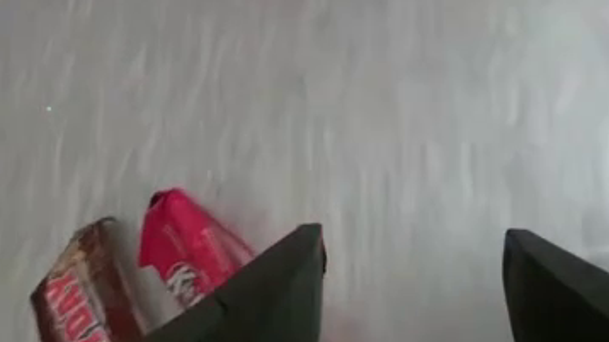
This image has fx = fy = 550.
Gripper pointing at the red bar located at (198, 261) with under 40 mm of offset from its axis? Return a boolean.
false
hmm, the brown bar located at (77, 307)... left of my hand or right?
left
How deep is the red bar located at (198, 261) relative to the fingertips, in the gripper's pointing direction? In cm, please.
6.2 cm
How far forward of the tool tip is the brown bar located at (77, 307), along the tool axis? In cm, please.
6.3 cm
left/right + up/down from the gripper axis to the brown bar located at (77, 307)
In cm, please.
left by 11.1 cm, then down by 6.1 cm
